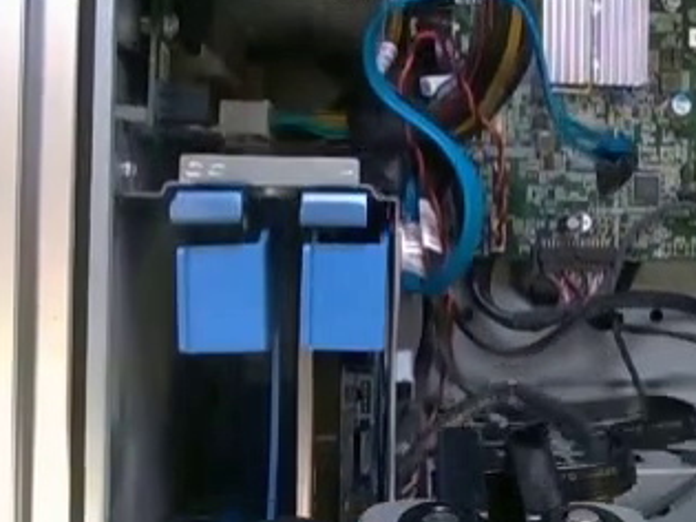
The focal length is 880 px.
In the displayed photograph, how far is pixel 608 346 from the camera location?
0.367 metres

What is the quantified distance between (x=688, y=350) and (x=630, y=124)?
0.100 m

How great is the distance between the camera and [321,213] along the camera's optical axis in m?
0.214

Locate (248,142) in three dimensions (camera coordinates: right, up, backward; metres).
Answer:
(-0.031, 0.037, -0.274)

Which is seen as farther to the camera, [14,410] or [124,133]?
[14,410]

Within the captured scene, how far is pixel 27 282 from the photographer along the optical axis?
14.79 inches

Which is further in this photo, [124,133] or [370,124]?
[370,124]

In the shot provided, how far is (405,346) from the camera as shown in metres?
0.284

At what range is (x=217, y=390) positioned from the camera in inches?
13.98

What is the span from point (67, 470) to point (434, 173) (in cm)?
20.4

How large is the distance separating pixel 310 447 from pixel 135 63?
108 millimetres

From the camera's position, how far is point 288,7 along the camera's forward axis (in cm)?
27.1

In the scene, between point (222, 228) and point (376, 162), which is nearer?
point (222, 228)

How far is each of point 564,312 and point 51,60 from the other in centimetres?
23.6

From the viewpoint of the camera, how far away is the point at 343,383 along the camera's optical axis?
22.5 centimetres

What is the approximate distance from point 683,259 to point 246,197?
0.220 meters

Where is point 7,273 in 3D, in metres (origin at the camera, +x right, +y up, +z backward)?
(-0.140, -0.004, -0.375)

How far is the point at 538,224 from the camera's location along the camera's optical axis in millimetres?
354

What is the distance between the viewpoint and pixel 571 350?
368 mm

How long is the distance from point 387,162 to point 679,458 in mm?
141

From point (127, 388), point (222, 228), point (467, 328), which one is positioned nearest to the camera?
point (222, 228)

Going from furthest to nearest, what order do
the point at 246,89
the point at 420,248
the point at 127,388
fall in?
the point at 246,89, the point at 420,248, the point at 127,388

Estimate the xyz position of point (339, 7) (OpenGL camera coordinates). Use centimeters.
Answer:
(-0.3, 7.9, -26.9)
